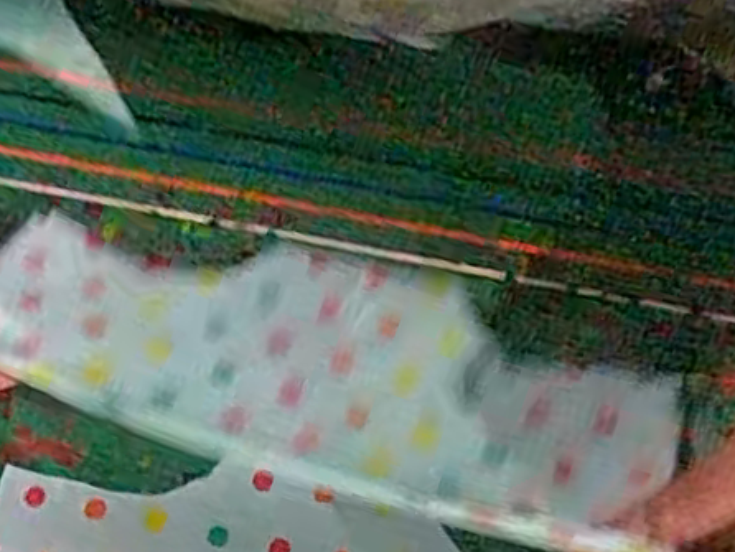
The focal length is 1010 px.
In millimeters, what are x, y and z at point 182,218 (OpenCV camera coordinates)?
(-91, -27, 501)

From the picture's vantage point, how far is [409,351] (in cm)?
43.8

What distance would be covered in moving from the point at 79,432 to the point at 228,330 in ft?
0.294

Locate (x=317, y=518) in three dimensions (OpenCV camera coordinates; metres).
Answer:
(-0.022, 0.107, 0.439)

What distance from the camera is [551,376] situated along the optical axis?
43.3 cm

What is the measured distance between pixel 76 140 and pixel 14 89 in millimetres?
48

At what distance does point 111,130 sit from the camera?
526 mm

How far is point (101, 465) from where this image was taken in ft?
1.473

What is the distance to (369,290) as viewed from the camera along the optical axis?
461 mm

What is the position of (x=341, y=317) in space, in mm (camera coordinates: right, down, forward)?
(-11, 19, 448)

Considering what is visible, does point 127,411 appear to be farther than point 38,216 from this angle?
No

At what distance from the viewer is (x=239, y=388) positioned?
39.8 centimetres

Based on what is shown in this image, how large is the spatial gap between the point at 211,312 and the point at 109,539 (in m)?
0.111

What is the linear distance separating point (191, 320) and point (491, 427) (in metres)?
0.134

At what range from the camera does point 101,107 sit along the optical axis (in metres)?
0.534

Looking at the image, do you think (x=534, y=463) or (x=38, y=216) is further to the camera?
(x=38, y=216)

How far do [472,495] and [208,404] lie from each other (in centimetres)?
10.6

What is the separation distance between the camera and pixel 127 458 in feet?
1.476

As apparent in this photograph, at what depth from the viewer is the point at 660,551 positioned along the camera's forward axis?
0.341 m

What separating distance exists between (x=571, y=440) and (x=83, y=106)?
0.305m
